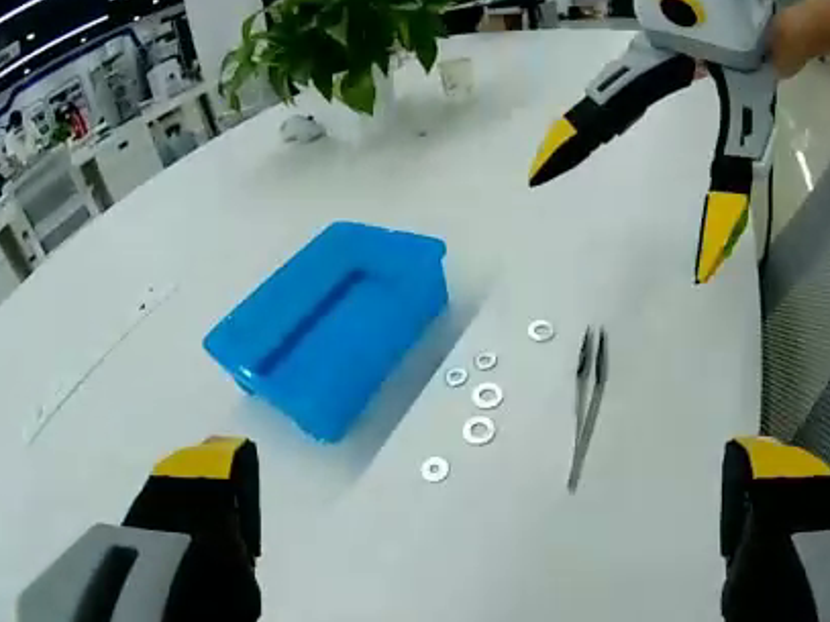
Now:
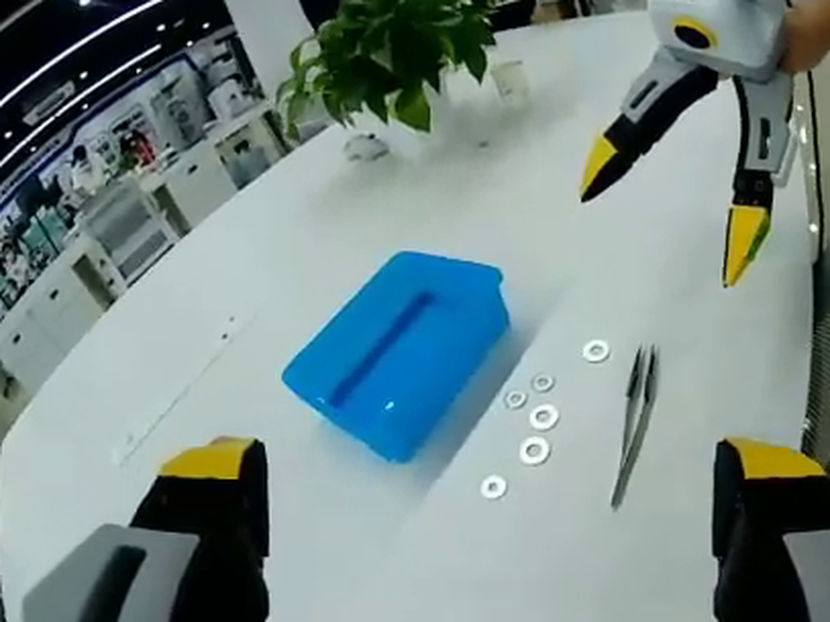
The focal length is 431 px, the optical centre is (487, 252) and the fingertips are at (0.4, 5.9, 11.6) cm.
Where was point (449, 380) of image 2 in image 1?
[384, 355]
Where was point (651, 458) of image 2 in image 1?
[604, 441]
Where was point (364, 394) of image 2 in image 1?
[292, 366]
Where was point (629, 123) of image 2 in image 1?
[594, 105]
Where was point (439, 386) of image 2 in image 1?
[373, 361]
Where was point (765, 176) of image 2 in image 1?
[747, 163]
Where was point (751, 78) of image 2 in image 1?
[734, 66]
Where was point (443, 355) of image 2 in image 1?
[376, 327]
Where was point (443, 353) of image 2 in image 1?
[376, 325]
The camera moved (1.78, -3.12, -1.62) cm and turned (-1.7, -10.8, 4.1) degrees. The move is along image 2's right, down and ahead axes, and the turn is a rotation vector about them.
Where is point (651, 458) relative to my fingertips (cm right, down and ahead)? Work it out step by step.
Match in image 1: (604, 441)
Lens distortion: too large to triangulate
Estimated depth ≈ 23.0 cm
Right of the camera ≈ 10.1 cm
Down from the camera ≈ 12.7 cm
From the fingertips = (right, down, depth) - fingertips = (10.1, 12.7, 23.0) - (0.4, 5.9, 11.6) = (9.7, 6.8, 11.4) cm
Is that point where the fingertips would close? no
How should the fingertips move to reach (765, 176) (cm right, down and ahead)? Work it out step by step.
Match in image 1: (747, 163)
Lens distortion: too large to triangulate
Estimated depth ≈ 21.3 cm
Right of the camera ≈ 16.4 cm
Down from the camera ≈ -4.5 cm
From the fingertips = (right, down, depth) - fingertips = (16.4, -4.5, 21.3) - (0.4, 5.9, 11.6) = (16.0, -10.4, 9.7) cm
Is that point where the fingertips would close? no
